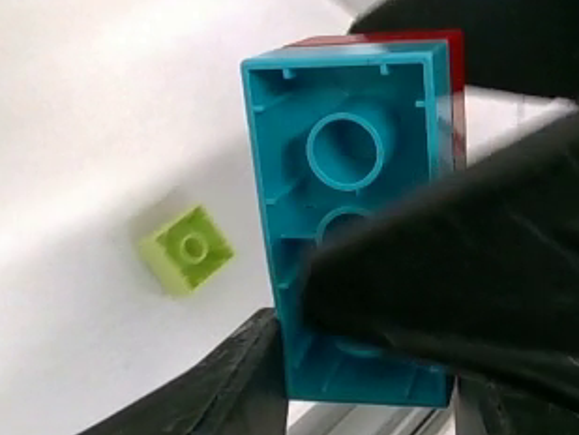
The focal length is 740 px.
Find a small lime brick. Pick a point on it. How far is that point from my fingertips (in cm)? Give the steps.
Where the fingertips would meet: at (371, 334), depth ≈ 14.9 cm
Small lime brick: at (186, 250), depth ≈ 34.1 cm
Forward = object depth − fingertip depth = 34.1 − 14.9 = 19.2 cm
Right of the fingertips ≈ -9.3 cm
Down from the fingertips ≈ -1.8 cm
Total distance = √(forward² + right² + down²) = √(19.2² + (-9.3)² + (-1.8)²) = 21.4 cm
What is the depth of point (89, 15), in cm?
34.2
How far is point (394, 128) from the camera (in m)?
0.12
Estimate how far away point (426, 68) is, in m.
0.11
